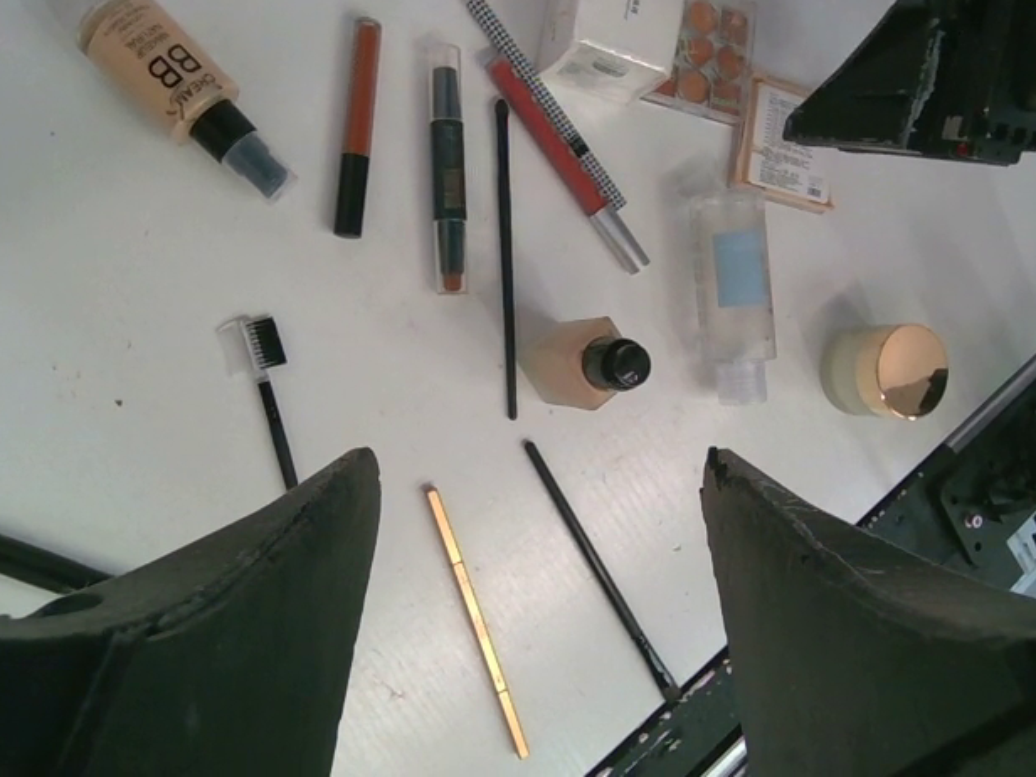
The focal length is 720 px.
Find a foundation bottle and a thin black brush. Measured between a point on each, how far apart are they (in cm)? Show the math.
Foundation bottle: pixel (135, 41), depth ≈ 28.8 cm
Thin black brush: pixel (263, 335), depth ≈ 33.5 cm
Gap across the image ≈ 12.1 cm
Depth gap = 33.5 - 28.8 = 4.7 cm
Straight-line distance = sqrt(gap across the image^2 + depth gap^2) = sqrt(12.1^2 + 4.7^2) = 13.0 cm
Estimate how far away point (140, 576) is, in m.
0.084
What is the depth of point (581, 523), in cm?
39.7
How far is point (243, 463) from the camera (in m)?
0.336
